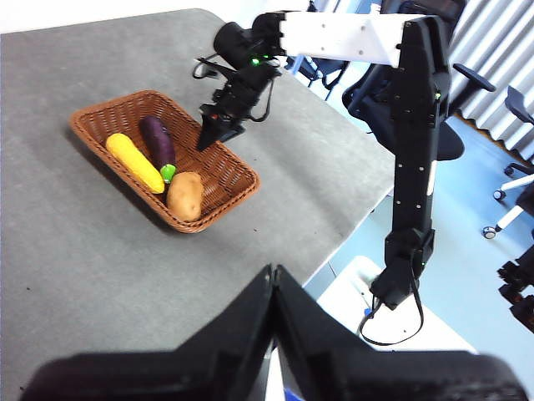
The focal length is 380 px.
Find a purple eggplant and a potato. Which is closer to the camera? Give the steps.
Purple eggplant: pixel (156, 137), depth ≈ 68.7 cm
Potato: pixel (184, 195), depth ≈ 60.7 cm
Compare the depths: 60.7 < 68.7
Answer: potato
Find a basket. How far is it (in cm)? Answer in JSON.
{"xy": [230, 181], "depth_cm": 69.4}
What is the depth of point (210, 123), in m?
0.629
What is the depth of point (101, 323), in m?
0.490
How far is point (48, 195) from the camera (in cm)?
57.7
